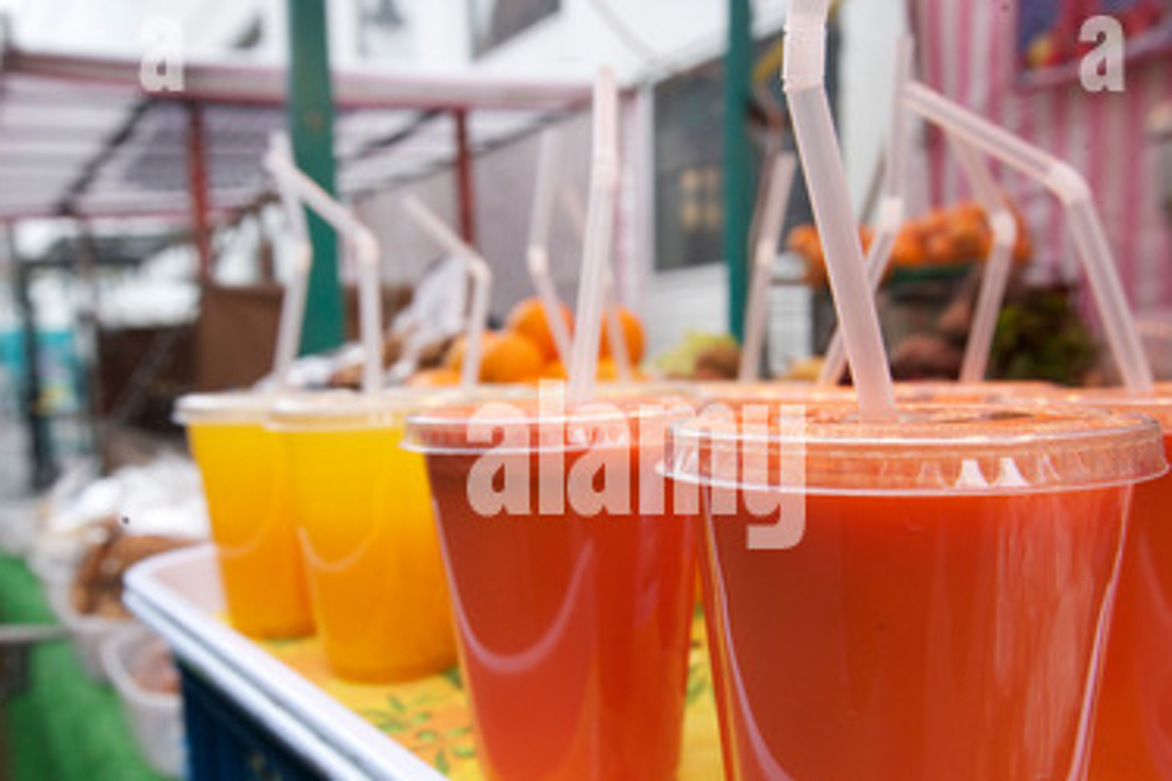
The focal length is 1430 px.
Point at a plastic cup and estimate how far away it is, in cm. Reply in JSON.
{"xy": [913, 657], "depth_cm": 27.5}
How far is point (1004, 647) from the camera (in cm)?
27.6
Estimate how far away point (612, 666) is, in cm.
36.7
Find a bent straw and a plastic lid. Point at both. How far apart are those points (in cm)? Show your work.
Bent straw: pixel (885, 205), depth ≈ 39.0 cm
Plastic lid: pixel (913, 446), depth ≈ 26.7 cm
Gap in the image plane ≈ 7.2 cm
Depth gap = 39.0 - 26.7 = 12.3 cm
Total distance = sqrt(gap in the image plane^2 + depth gap^2) = sqrt(7.2^2 + 12.3^2) = 14.3 cm
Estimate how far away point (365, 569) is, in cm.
48.5
